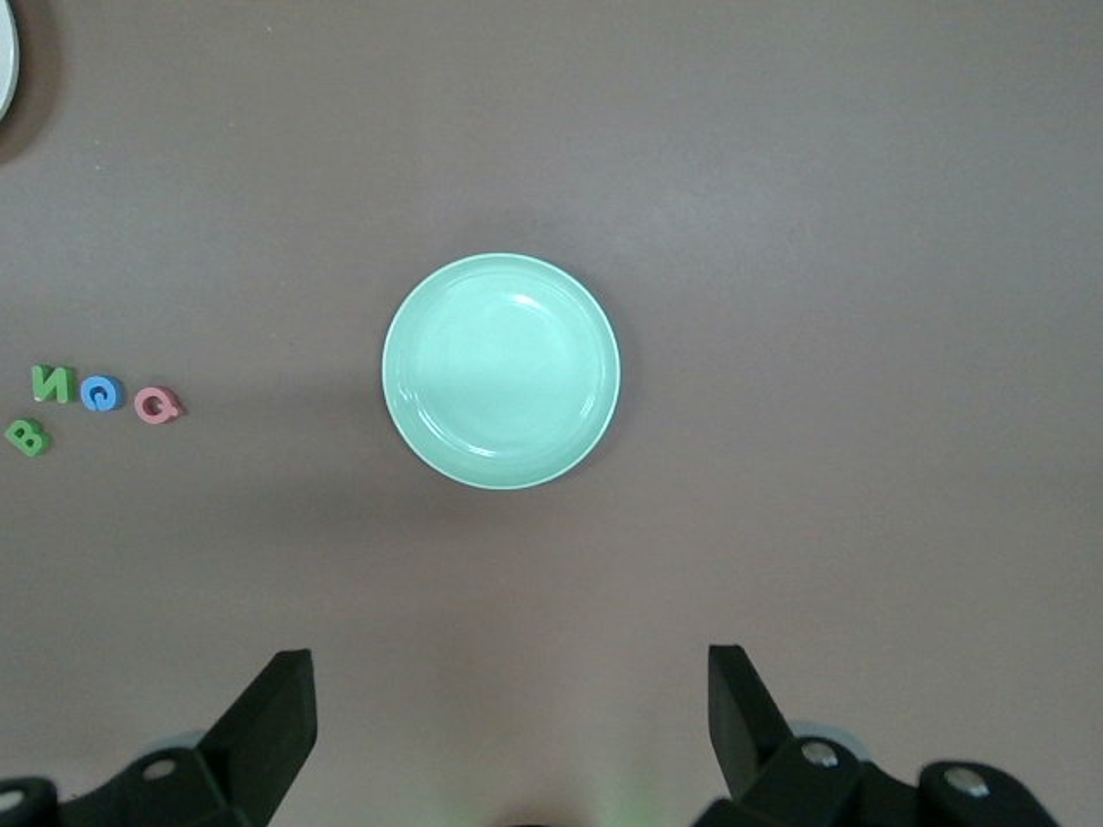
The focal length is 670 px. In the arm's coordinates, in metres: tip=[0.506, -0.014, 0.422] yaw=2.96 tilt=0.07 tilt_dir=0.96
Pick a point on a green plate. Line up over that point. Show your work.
Green plate: at (500, 352)
Where the gripper would land: (551, 399)
Gap right in the image: about -0.043 m
Gap up in the image: about 0.042 m
Image right, in the arm's axes = (cos(yaw), sin(yaw)) = (cos(2.96), sin(2.96)) = (-0.984, 0.181)
Image up, in the arm's axes = (-sin(yaw), cos(yaw)) = (-0.181, -0.984)
Move = gap right * image right + gap up * image up = -0.043 * (-0.984, 0.181) + 0.042 * (-0.181, -0.984) = (0.035, -0.049) m
Target = tip + move = (0.506, -0.014) + (0.035, -0.049) = (0.541, -0.063) m
Distance to move = sqrt(0.035^2 + (-0.049)^2) = 0.060 m
Lined up before moving (within 0.02 m)? 0.060 >= 0.02, so no
